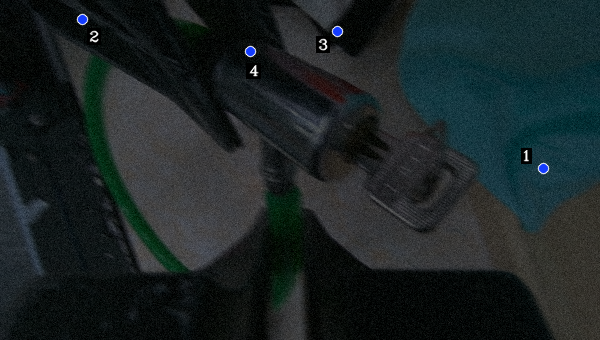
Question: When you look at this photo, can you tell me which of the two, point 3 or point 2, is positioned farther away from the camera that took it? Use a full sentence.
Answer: Between point 3 and point 2, the more distant from the lens is point 3.

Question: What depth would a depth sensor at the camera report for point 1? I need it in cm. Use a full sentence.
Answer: From where the picture was taken, point 1 is about 27.4 centimeters away.

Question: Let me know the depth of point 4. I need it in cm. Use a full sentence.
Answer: Point 4 appears at a camera distance of 7.7 centimeters.

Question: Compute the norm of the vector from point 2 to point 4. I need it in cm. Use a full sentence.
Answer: Point 2 and point 4 are 6.3 centimeters apart.

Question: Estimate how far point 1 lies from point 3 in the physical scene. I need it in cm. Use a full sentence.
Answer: The estimated distance from point 1 to point 3 is 23.1 centimeters.

